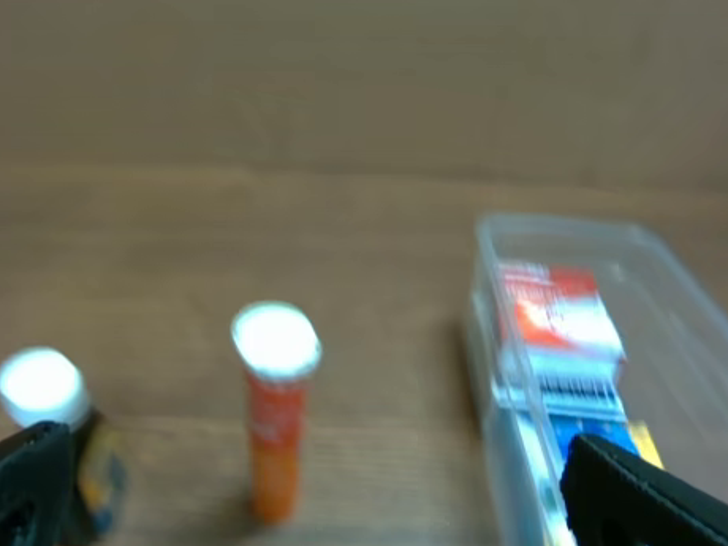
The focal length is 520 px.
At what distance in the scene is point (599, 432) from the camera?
31.9 cm

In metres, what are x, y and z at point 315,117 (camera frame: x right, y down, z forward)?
(-0.058, -0.184, 0.608)

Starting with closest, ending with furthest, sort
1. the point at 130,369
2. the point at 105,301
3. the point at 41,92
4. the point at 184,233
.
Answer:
1. the point at 130,369
2. the point at 105,301
3. the point at 184,233
4. the point at 41,92

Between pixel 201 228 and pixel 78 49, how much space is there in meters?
0.250

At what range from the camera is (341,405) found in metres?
0.361

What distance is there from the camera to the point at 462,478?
1.077 feet

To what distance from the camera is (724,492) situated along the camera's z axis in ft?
1.130

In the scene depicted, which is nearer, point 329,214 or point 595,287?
point 595,287

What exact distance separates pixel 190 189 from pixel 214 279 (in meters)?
0.172

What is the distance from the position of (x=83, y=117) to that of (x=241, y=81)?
0.195 m

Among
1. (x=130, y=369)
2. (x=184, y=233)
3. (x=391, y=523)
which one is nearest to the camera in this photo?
(x=391, y=523)

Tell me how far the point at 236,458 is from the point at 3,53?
1.720 ft

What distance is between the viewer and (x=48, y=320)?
388 millimetres

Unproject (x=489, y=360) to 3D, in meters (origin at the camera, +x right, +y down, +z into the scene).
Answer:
(0.086, 0.060, 0.366)

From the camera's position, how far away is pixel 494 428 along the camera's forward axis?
34.6cm

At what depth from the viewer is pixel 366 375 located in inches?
15.15

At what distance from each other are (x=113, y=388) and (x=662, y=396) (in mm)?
402

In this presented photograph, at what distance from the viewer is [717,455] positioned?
0.368 meters

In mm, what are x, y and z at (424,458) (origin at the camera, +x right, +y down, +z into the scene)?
(38, 119, 336)

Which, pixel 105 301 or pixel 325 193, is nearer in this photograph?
pixel 105 301

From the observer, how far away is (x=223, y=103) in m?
0.586

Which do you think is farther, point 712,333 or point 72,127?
point 72,127

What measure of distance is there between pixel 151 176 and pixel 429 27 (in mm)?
359
